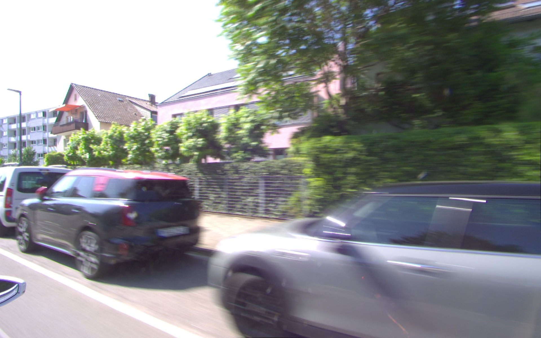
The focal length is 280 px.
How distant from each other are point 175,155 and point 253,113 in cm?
439

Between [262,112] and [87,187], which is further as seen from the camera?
[262,112]

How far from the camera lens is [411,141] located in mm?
6200

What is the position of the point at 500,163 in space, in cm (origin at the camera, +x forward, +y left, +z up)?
(544, -452, 20)

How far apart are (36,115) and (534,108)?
75.7 m

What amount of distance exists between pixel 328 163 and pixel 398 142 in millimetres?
1729

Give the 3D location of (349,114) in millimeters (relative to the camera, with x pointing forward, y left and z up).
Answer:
(9580, -2718, 1990)

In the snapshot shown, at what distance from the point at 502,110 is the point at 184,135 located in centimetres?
1013

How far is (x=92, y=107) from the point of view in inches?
1187

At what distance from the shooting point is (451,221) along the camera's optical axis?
2869 millimetres

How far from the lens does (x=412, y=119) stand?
10.3m

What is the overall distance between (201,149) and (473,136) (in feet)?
26.3

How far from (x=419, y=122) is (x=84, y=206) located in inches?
411

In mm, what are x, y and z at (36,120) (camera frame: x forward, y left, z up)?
(57195, 48400, 10672)

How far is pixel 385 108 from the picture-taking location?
34.2 ft

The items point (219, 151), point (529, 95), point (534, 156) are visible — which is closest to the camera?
point (534, 156)

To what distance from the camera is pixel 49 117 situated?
55342mm

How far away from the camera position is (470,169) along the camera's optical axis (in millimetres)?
5609

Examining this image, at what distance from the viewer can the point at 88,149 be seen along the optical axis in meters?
15.2

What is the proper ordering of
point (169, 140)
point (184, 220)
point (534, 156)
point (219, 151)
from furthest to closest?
point (169, 140) > point (219, 151) > point (534, 156) > point (184, 220)

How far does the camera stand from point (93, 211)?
4125 millimetres

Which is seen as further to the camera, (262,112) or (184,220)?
(262,112)

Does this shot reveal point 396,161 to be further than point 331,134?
No
